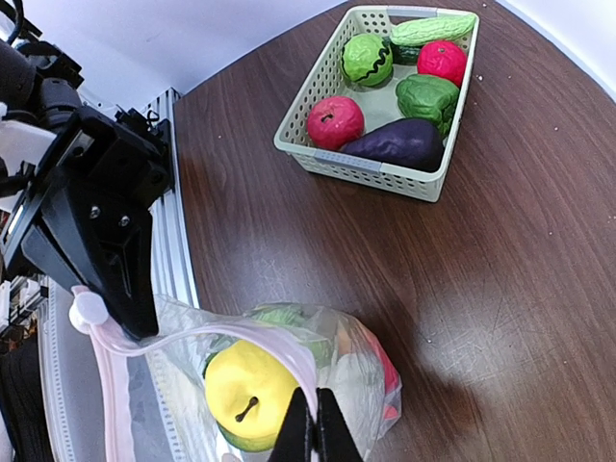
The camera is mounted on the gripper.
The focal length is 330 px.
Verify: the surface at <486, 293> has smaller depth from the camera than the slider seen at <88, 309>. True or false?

false

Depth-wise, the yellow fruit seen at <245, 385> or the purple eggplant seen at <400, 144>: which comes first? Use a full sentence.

Between the yellow fruit seen at <245, 385> and the purple eggplant seen at <400, 144>, the one closer to the camera is the yellow fruit.

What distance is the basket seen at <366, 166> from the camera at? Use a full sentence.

The distance from the camera to the basket seen at <366, 166> comes out to 13 inches.

